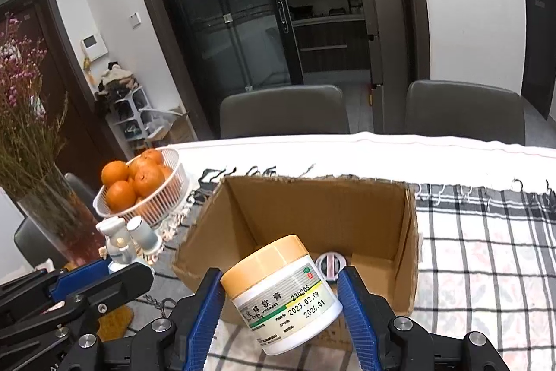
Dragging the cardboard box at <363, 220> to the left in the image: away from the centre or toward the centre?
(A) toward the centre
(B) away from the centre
A
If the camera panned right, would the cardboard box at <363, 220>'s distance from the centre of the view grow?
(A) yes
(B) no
B
